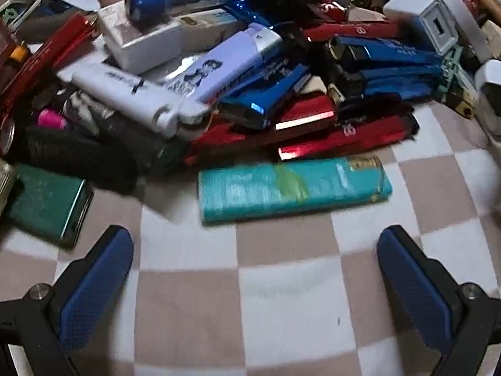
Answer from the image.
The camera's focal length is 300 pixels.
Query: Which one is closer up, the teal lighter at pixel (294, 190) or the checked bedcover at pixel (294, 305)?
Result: The checked bedcover
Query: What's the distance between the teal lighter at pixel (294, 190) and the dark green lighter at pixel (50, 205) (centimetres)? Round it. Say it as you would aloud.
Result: Ten centimetres
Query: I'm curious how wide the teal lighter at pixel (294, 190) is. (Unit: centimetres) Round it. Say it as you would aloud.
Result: Two centimetres
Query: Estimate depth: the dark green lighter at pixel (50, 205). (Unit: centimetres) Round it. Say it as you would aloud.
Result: Ten centimetres
